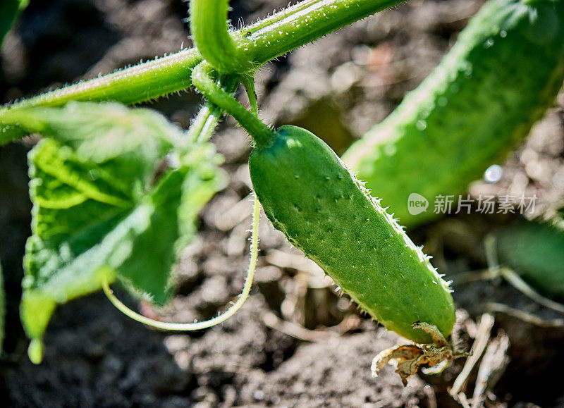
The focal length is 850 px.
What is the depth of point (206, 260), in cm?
37.9
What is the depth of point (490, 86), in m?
0.337
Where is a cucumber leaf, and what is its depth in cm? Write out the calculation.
Pixel: (107, 204)
Opposite edges: (31, 356), (158, 115)
Apparent size = sqrt((158 - 31)^2 + (356 - 115)^2) = 272 px
True size ≈ 8.7 cm
Distance = focal length * true size / apparent size = 850 * 8.7 / 272 = 27.2 cm
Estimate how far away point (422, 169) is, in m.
0.353
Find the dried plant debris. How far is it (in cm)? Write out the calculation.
Pixel: (418, 355)
Opposite edges: (371, 367), (465, 353)
Apparent size = sqrt((465 - 371)^2 + (367 - 353)^2) = 95 px
True size ≈ 3.1 cm
Distance = focal length * true size / apparent size = 850 * 3.1 / 95 = 27.7 cm
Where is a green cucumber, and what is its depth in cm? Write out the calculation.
Pixel: (348, 233)
Opposite edges: (261, 144), (445, 337)
Apparent size = sqrt((445 - 261)^2 + (337 - 144)^2) = 267 px
True size ≈ 8.2 cm
Distance = focal length * true size / apparent size = 850 * 8.2 / 267 = 26.1 cm
